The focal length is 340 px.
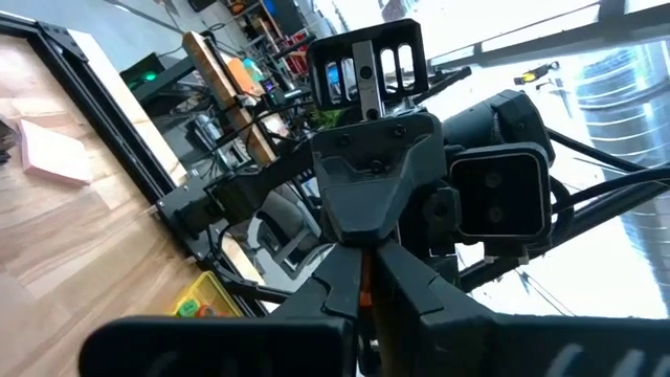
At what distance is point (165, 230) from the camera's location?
1.927 feet

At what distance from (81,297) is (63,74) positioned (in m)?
0.365

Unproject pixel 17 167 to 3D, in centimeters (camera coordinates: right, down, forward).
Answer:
(-37.6, -2.8, 39.4)

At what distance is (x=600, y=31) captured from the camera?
1.686 meters

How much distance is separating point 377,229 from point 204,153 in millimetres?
2902

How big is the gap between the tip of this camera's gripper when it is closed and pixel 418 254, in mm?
76

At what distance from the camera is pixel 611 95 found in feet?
7.083

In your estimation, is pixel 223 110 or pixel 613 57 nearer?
pixel 223 110

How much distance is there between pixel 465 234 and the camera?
0.607 feet

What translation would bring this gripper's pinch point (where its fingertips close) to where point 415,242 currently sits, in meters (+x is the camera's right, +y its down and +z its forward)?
(0.031, 0.008, 0.069)

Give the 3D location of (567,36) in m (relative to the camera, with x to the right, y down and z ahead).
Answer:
(1.285, -0.863, 1.866)

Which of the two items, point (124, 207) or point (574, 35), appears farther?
point (574, 35)

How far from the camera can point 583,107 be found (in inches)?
93.30

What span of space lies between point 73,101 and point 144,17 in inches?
144.15

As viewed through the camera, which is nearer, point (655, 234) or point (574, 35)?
point (574, 35)

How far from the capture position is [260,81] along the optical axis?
2.108 m

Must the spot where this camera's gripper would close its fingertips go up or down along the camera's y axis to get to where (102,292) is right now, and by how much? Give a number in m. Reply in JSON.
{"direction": "down", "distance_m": 0.105}

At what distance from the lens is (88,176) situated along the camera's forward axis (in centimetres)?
47.5

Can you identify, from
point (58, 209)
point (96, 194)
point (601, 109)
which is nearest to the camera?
point (58, 209)

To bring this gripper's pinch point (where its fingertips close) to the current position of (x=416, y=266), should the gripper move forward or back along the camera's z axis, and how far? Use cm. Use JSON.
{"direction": "back", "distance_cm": 3.0}

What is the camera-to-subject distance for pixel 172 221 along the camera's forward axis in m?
0.582

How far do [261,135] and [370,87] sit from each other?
160.3 centimetres

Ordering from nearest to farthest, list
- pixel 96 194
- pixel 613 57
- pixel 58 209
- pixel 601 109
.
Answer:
pixel 58 209 → pixel 96 194 → pixel 613 57 → pixel 601 109

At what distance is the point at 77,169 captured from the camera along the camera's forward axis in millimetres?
462

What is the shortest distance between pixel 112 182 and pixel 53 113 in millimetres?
122

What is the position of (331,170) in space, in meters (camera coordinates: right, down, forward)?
(-0.003, -0.011, 0.173)

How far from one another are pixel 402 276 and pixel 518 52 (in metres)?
2.674
